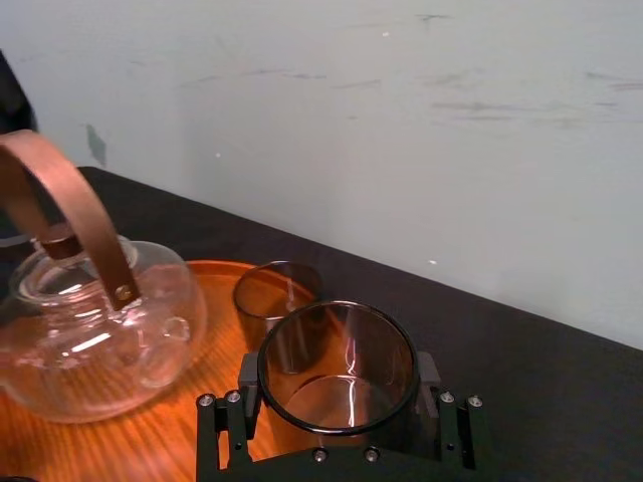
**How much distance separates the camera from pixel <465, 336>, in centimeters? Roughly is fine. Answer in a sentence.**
From the viewpoint of this photo, pixel <465, 336> is 32 centimeters away.

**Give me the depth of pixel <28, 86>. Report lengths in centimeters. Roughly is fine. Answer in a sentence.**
Pixel <28, 86> lies at roughly 79 centimeters from the camera.

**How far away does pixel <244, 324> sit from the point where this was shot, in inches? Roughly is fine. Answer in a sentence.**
The camera is separated from pixel <244, 324> by 11 inches.

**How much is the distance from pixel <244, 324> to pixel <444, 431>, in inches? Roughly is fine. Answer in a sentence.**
Pixel <244, 324> and pixel <444, 431> sit about 7 inches from each other.

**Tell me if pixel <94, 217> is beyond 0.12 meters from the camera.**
yes

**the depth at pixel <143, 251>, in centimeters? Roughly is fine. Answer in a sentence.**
The estimated depth of pixel <143, 251> from the camera is 31 centimeters.

